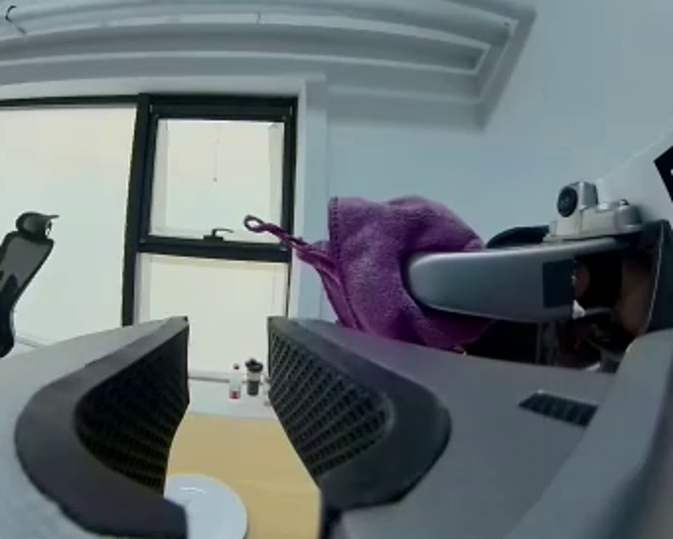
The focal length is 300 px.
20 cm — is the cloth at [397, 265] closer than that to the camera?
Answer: yes
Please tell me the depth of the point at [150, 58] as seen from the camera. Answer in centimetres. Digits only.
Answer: 103.2
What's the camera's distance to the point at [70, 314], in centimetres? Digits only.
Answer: 143.5
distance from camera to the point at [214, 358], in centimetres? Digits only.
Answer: 174.3
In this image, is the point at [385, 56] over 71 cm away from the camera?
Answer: yes
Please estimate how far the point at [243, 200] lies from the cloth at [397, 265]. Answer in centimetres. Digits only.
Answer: 160.9
